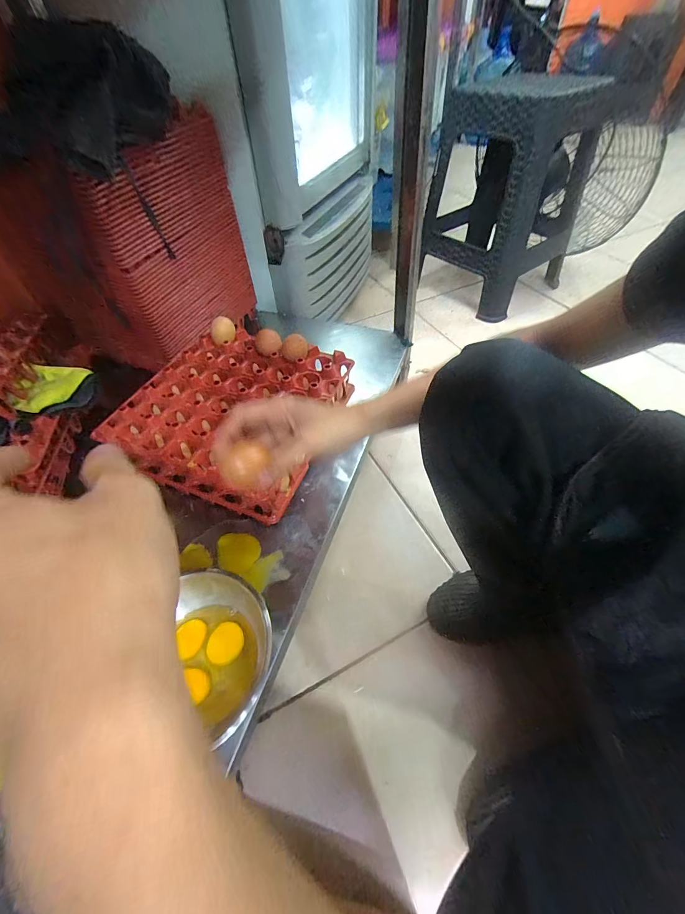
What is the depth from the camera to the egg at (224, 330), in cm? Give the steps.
Edge pixels: (223, 316), (223, 344)
Physical size across the view ≈ 4.9 cm
Size in pixels = 344 - 316 = 28 px
Focal length ≈ 350 px
Depth = focal length * physical size / size in pixels = 350 * 4.9 / 28 = 61.3 cm
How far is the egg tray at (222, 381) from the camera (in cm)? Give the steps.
Edge pixels: (111, 413), (285, 511)
Physical size across the view ≈ 31.1 cm
Size in pixels = sqrt((285 - 111)^2 + (511 - 413)^2) = 200 px
Depth = focal length * physical size / size in pixels = 350 * 31.1 / 200 = 54.4 cm
